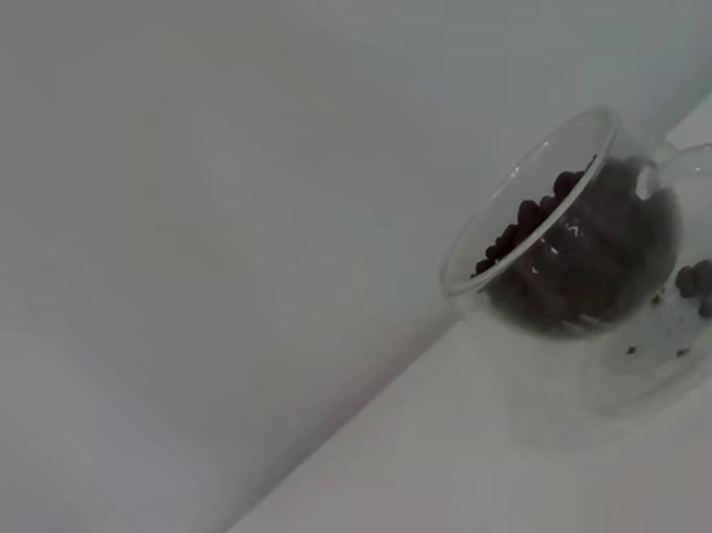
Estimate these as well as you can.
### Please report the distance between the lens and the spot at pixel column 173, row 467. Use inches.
Approx. 24.3 in.

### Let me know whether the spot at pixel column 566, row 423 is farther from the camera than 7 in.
Yes.

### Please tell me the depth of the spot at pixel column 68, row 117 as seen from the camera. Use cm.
Approx. 51.4 cm.

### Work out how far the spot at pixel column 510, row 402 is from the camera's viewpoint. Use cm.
Approx. 40.2 cm.

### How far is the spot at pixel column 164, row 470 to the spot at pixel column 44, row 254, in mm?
Approx. 168 mm.

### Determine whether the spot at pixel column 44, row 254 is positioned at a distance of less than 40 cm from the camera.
No.

